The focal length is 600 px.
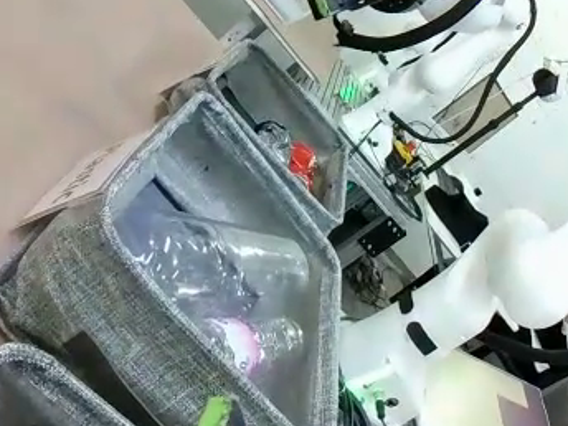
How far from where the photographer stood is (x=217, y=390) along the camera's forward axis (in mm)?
330

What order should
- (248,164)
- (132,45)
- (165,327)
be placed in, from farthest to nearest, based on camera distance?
(132,45) > (248,164) > (165,327)

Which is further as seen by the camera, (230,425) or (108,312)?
(108,312)

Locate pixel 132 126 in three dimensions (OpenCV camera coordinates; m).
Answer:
(-0.155, -0.090, 0.599)

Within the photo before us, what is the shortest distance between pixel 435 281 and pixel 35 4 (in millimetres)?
664

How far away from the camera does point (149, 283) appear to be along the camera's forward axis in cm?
30.4

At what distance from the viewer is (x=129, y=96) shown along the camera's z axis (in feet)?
2.06

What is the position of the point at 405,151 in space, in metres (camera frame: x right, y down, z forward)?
(0.441, -0.228, 2.148)

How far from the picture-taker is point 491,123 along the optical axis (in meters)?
2.23

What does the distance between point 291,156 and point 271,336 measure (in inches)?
14.38

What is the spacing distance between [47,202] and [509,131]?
10.305 feet

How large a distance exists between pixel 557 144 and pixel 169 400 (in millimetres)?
3312

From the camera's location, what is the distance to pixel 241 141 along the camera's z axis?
0.56m

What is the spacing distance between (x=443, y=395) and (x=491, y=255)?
0.36 meters

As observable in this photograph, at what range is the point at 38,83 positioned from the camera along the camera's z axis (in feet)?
1.66

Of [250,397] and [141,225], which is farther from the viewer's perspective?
[141,225]

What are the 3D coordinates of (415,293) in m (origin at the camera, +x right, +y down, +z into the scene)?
(0.200, 0.122, 0.894)

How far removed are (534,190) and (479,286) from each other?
2750mm

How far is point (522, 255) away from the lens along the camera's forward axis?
78.0 cm

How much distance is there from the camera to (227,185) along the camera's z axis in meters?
0.58

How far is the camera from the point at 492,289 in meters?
0.83

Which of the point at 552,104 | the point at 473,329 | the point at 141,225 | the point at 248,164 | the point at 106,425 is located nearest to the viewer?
the point at 106,425

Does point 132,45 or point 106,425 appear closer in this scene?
point 106,425
